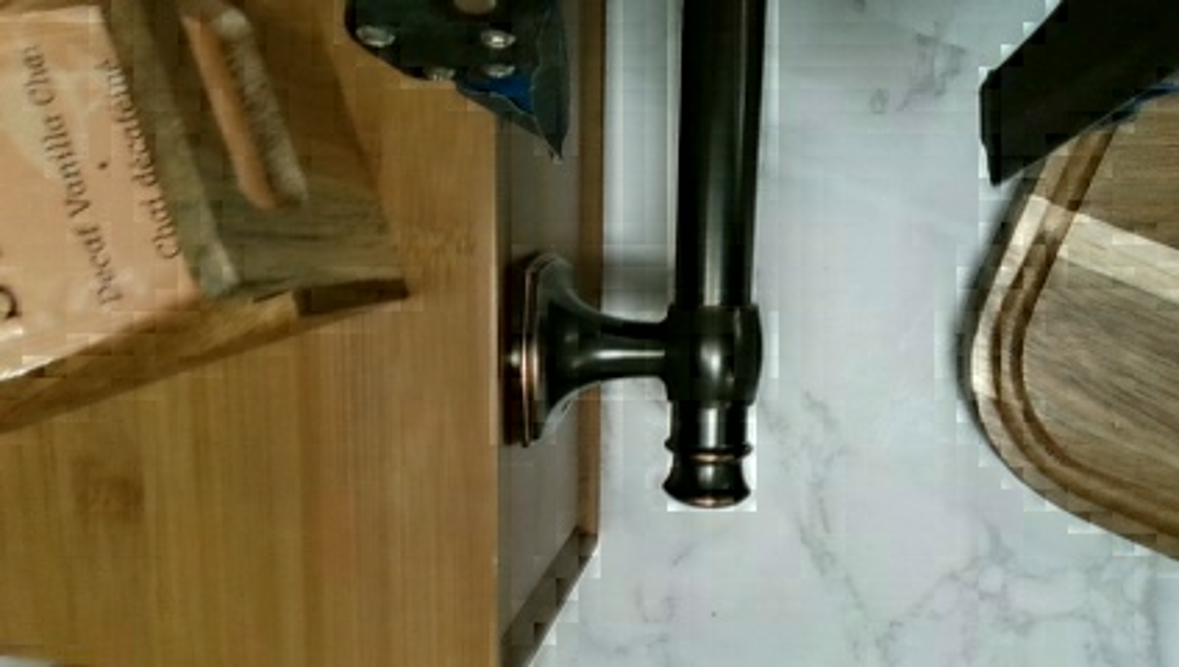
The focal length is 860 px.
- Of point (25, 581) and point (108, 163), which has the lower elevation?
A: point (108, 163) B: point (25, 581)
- B: point (25, 581)
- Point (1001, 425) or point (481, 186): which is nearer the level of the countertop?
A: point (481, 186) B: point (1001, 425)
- B: point (1001, 425)
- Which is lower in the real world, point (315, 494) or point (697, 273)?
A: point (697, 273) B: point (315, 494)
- A: point (697, 273)
